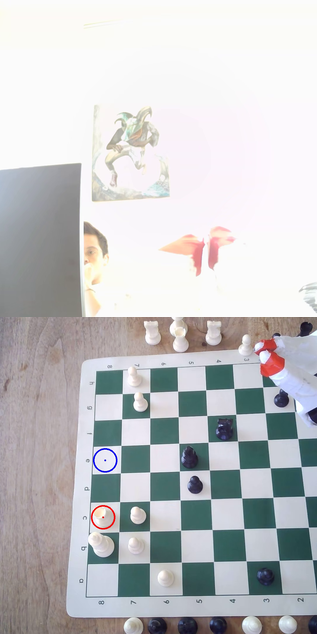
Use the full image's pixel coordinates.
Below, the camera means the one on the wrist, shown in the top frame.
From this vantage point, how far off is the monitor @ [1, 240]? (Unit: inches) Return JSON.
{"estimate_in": 30}
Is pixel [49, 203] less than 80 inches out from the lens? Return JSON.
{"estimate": true}
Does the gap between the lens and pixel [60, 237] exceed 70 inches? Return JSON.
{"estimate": false}
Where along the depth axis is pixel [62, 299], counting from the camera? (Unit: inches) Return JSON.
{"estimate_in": 28}
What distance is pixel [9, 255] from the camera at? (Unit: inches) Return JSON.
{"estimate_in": 29}
